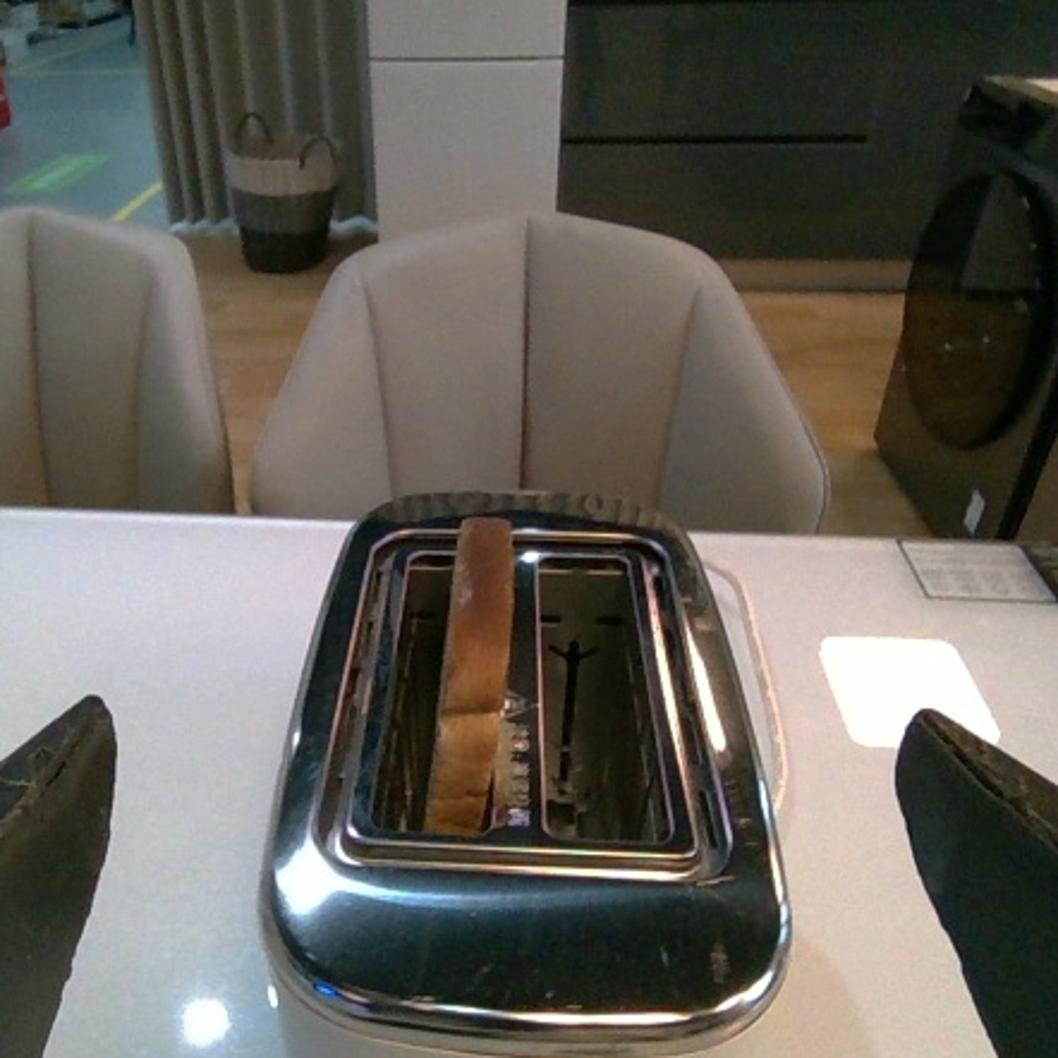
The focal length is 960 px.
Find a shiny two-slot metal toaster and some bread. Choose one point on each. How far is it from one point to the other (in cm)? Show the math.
Shiny two-slot metal toaster: pixel (594, 937), depth ≈ 25.1 cm
Bread: pixel (477, 657), depth ≈ 28.8 cm
Difference across the image ≈ 7.5 cm
Depth difference = 28.8 − 25.1 = 3.7 cm
Straight-line distance = √(difference across the image² + depth difference²) = √(7.5² + 3.7²) = 8.4 cm
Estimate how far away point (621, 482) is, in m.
0.91
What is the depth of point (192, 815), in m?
0.53
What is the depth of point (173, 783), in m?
0.55
